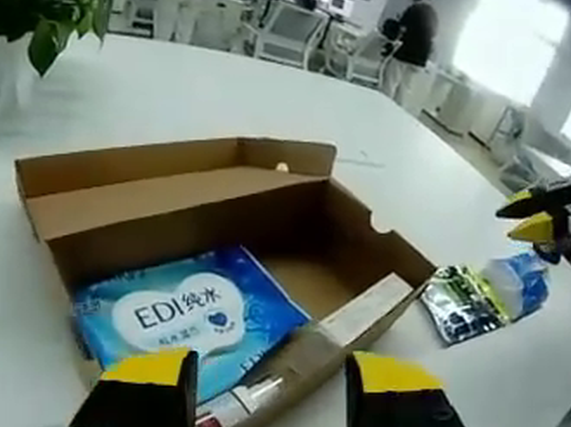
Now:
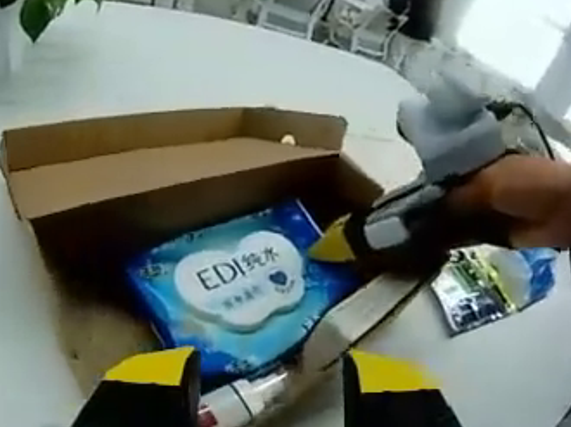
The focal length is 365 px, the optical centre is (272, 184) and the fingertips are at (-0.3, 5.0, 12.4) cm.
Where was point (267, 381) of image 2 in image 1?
[264, 386]
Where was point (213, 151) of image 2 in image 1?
[214, 178]
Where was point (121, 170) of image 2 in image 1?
[130, 196]
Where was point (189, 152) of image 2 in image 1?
[192, 180]
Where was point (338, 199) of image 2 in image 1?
[328, 222]
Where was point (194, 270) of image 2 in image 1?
[194, 289]
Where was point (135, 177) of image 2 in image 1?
[143, 202]
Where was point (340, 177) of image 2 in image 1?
[329, 201]
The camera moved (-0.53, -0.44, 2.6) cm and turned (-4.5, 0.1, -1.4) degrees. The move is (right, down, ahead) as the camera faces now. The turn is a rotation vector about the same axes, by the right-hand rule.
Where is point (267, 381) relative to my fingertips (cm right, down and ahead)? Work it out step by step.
Match in image 1: (264, 386)
Lens distortion: too large to triangulate
Depth ~ 21.7 cm
Right of the camera ~ -0.4 cm
Down from the camera ~ 13.0 cm
Offset = (right, down, depth) - fingertips = (-0.4, 13.0, 21.7) - (-0.3, 5.0, 12.4) = (-0.1, 8.0, 9.3) cm
Is that point where the fingertips would close? no
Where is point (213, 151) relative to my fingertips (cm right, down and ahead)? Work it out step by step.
Match in image 1: (214, 178)
Lens distortion: small
Corrected for the turn = (214, 178) rotated by (4.5, -0.1, 1.4) degrees = (214, 148)
Parallax in y = 148 - 151 = -3 px, too small to triangulate
Depth ~ 36.1 cm
Right of the camera = (x - centre x) * depth / focal length = (213 - 272) * 36.1 / 365 = -5.8 cm
Down from the camera = (y - centre y) * depth / focal length = (151 - 184) * 36.1 / 365 = -3.3 cm
Offset = (right, down, depth) - fingertips = (-5.8, -3.3, 36.1) - (-0.3, 5.0, 12.4) = (-5.5, -8.3, 23.7) cm
Is that point where the fingertips would close? no
